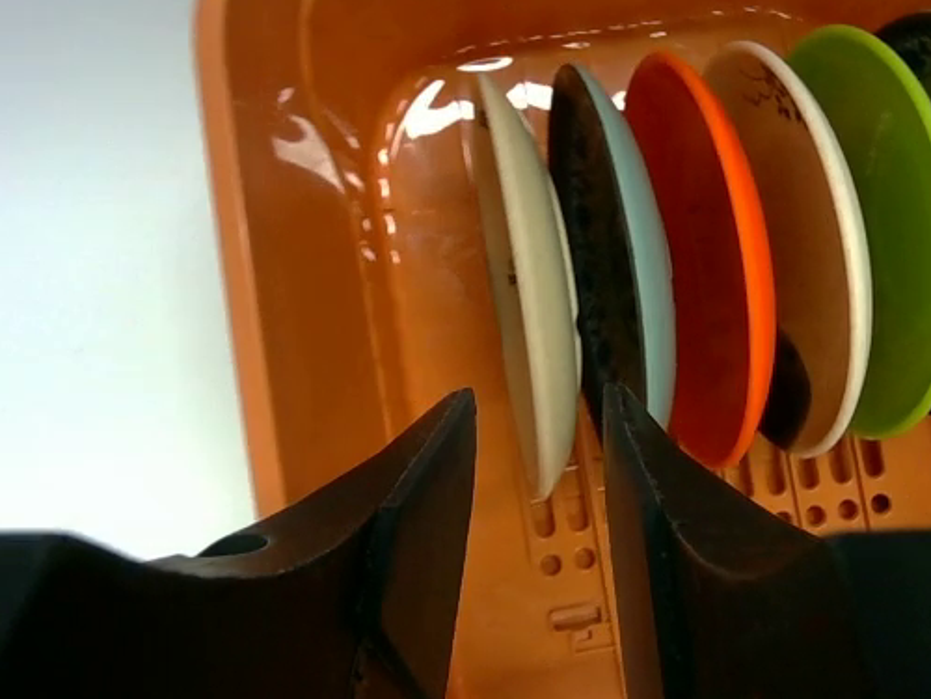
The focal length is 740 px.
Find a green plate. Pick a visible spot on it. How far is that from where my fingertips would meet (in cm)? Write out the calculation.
Where the fingertips would meet: at (538, 404), depth ≈ 14.9 cm
Green plate: at (877, 107), depth ≈ 22.8 cm
Ahead = object depth - fingertip depth = 22.8 - 14.9 = 7.9 cm
Right of the fingertips ≈ 10.3 cm
Down from the fingertips ≈ -8.2 cm
Distance = √(ahead² + right² + down²) = √(7.9² + 10.3² + (-8.2)²) = 15.4 cm
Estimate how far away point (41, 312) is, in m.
0.35
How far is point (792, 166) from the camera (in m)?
0.22
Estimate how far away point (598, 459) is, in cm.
33.8
